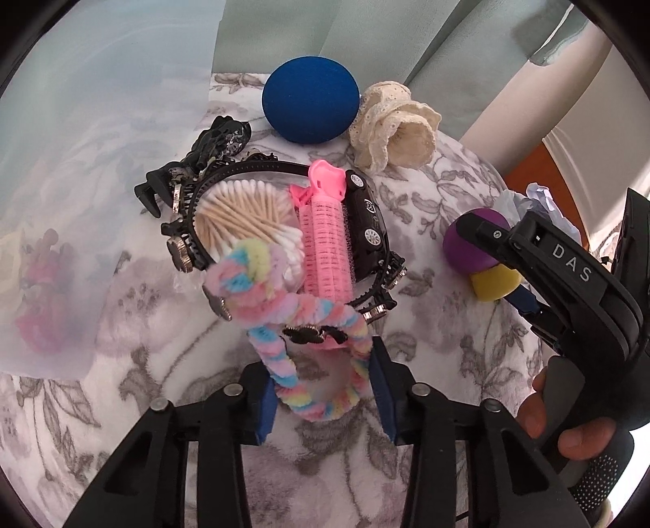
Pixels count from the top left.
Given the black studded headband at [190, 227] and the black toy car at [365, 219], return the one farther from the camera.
the black toy car

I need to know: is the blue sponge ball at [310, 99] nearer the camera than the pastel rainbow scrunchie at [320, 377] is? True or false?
false

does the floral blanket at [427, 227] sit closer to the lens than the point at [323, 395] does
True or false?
false

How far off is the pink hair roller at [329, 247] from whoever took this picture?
around 12.4 centimetres

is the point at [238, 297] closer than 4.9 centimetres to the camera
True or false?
false

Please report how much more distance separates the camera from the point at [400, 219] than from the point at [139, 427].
around 13.3 centimetres

